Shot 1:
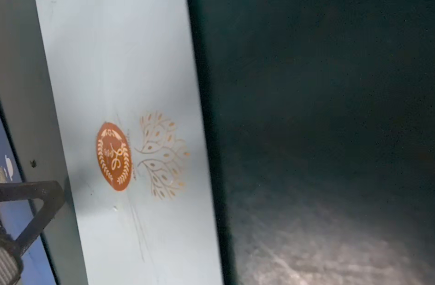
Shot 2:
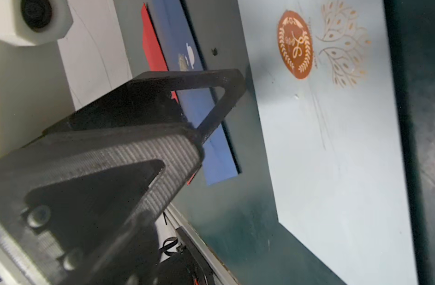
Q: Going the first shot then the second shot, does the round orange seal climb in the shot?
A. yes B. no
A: A. yes
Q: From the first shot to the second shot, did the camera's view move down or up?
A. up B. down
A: B. down
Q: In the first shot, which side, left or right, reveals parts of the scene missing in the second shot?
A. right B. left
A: A. right
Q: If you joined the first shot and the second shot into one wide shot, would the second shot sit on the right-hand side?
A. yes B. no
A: B. no
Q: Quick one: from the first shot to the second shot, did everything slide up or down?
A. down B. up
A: B. up
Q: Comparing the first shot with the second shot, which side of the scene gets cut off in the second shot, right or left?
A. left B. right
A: B. right
